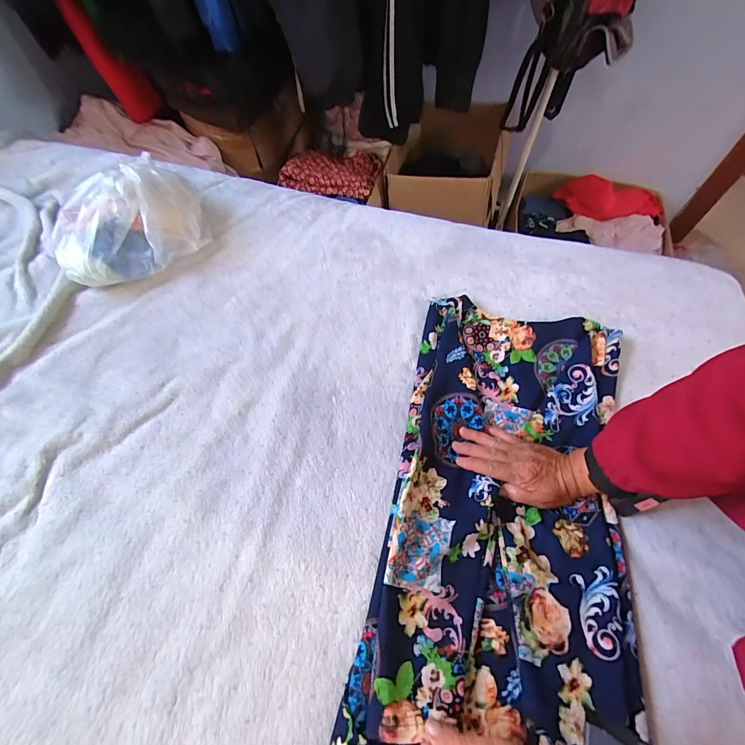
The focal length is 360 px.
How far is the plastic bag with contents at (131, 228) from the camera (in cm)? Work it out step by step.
Edge pixels: (56, 260), (196, 190)
Actual span ≈ 26.3 cm
Span in the image = √((196 − 56)² + (260 − 190)²) = 157 px
Depth = focal length × actual span ÷ span in the image = 360 × 26.3 ÷ 157 = 60.3 cm
